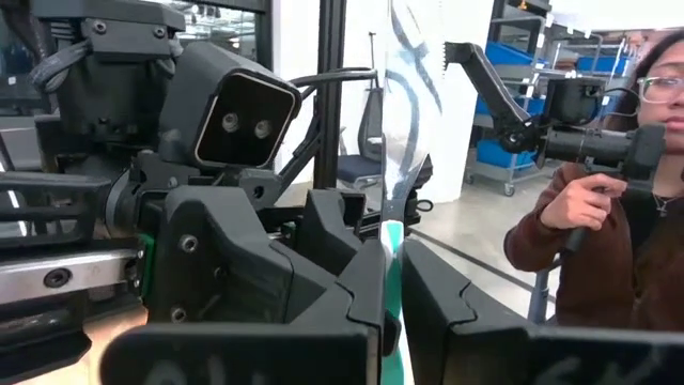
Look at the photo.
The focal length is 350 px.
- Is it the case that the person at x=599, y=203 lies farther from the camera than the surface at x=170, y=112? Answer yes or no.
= yes
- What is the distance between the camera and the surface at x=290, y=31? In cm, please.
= 312.6
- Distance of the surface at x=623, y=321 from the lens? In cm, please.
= 59.4
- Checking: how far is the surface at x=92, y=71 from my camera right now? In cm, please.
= 17.9
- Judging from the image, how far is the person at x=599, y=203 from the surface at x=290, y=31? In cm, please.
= 317.7
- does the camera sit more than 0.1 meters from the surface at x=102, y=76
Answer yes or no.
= yes
